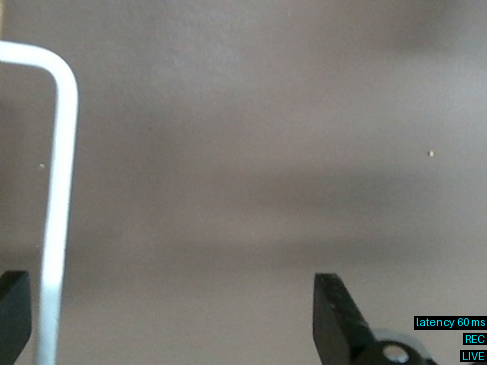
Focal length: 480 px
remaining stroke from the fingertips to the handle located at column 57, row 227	156 millimeters
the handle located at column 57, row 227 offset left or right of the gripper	left 87 millimeters
